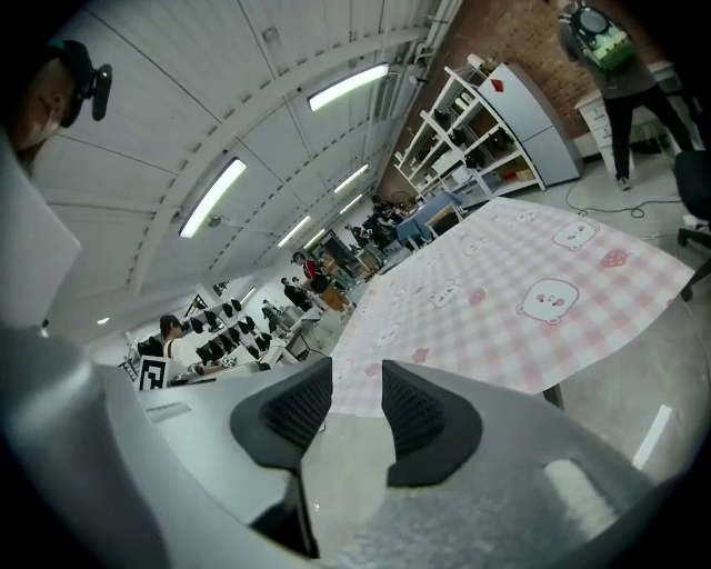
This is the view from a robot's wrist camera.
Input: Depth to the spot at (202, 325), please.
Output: It's 1.830 meters away.
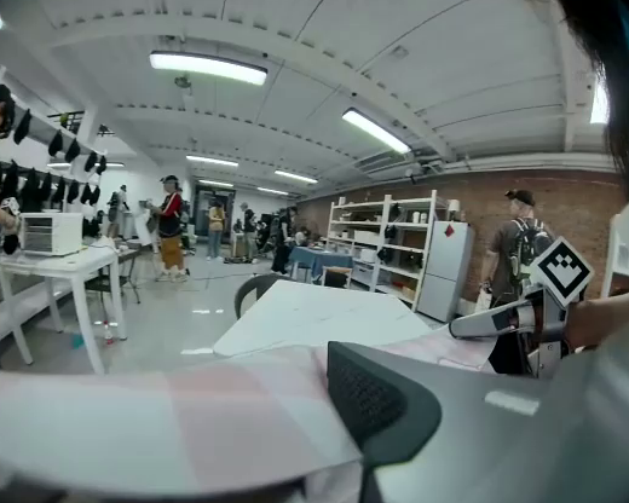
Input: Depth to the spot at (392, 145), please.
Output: It's 2.314 meters away.
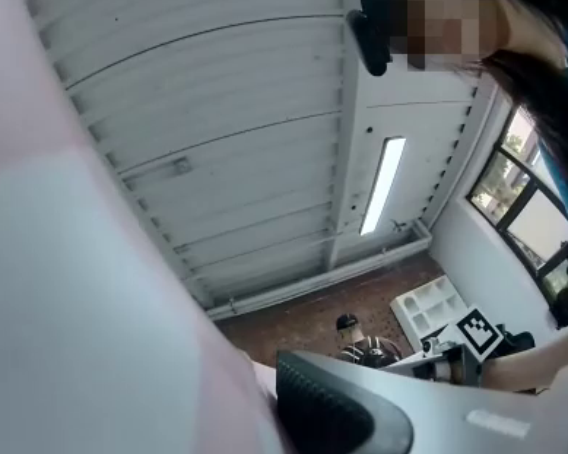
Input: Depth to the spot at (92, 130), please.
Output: It's 1.124 meters away.
